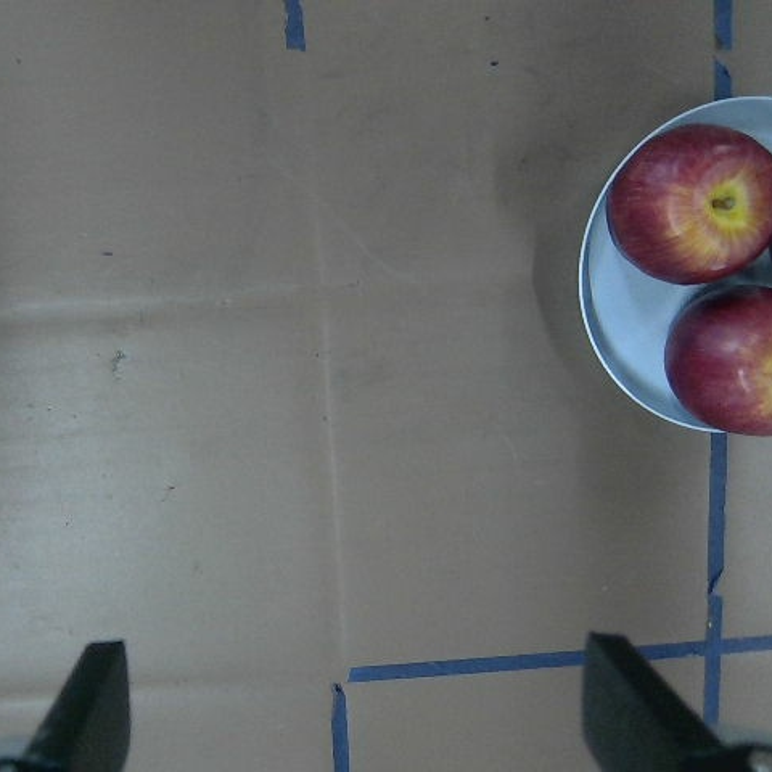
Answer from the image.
Q: How much more forward travel do the fingers need to be level with the silver plate at pixel (607, 322)? Measure in cm.
A: Approx. 28.0 cm
Q: Shift needed to aim at the silver plate at pixel (607, 322), excluding any forward motion? Measure in cm.
A: 16.6 cm to the right / 6.4 cm up
